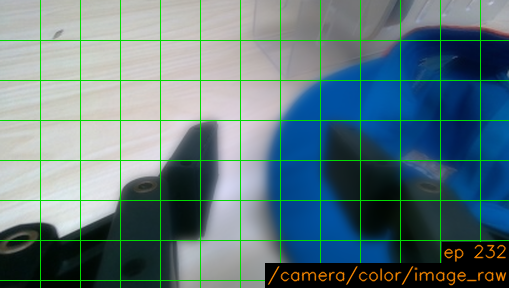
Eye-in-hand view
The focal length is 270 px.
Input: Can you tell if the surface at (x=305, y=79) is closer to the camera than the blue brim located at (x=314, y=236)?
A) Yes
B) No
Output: B)
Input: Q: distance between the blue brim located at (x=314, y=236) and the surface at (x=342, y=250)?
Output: 15 mm.
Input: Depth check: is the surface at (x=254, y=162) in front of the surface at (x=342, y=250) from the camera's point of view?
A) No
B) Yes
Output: A)
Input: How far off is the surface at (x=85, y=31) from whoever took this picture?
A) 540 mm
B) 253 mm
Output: B)
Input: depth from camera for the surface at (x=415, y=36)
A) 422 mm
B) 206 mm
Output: B)
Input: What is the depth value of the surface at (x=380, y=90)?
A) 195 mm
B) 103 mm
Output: A)
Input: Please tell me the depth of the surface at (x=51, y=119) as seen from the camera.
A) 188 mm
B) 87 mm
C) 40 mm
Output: A)
